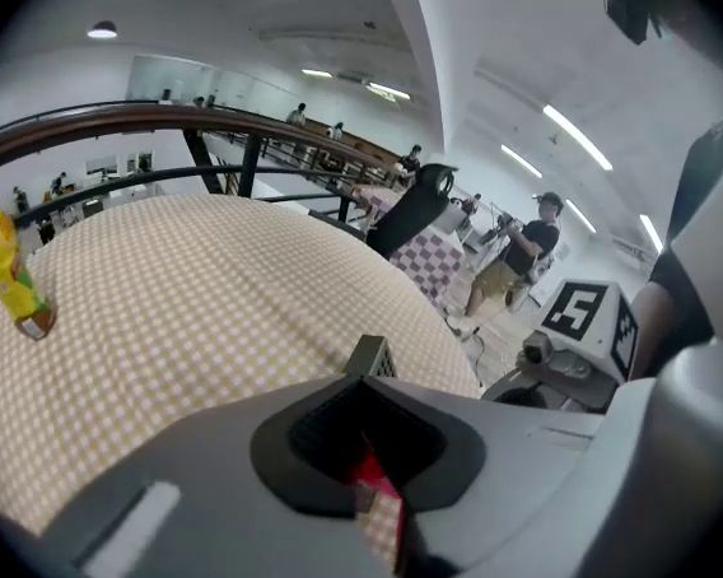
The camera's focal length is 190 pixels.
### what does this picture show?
it's a wide-angle view from a gripper over a cloth-covered table in a big white room with several people in the background.

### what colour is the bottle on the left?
it's mostly yellow.

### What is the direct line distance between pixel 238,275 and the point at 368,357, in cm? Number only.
30.8

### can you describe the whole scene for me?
a gripper is held over a table with a checkered cloth, and a bottle stands at the left edge. behind the table there's a railing, with people scattered around a large, bright indoor space. a person in a dark top and shorts is off to the right, near another table with a checkered cloth.

